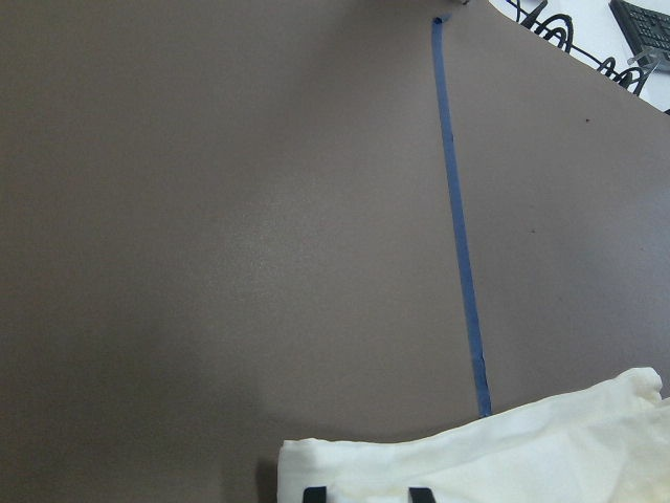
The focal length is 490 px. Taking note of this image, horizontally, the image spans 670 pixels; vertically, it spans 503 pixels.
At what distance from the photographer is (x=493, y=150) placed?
0.35 meters

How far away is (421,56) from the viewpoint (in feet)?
1.13

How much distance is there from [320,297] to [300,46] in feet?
0.49

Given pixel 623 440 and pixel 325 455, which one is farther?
pixel 623 440

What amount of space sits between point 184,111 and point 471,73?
236mm

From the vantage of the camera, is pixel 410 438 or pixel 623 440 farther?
pixel 623 440

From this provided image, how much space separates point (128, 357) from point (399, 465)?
12.6 cm

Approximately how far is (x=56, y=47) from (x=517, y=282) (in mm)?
282

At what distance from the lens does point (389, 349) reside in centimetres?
24.5

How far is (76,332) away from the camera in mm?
175

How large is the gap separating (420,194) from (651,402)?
8.39 inches

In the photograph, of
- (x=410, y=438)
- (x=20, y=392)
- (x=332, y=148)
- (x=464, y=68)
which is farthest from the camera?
(x=464, y=68)

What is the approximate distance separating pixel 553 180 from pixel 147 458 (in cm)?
34.2

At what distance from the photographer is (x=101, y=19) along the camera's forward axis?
222 mm

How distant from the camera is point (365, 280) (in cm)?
25.1

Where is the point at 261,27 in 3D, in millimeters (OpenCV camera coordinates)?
(-42, -127, 272)

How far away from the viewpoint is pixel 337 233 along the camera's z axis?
25.2cm

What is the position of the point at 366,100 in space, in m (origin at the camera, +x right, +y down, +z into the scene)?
(0.019, -0.094, 0.298)

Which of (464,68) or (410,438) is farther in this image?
(464,68)

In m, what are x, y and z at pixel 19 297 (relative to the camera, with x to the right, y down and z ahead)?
(-0.110, 0.015, 0.169)

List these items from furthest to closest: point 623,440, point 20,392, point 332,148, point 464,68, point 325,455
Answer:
point 464,68
point 623,440
point 332,148
point 325,455
point 20,392

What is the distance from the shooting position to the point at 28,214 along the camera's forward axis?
0.589 feet

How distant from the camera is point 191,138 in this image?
0.740 ft
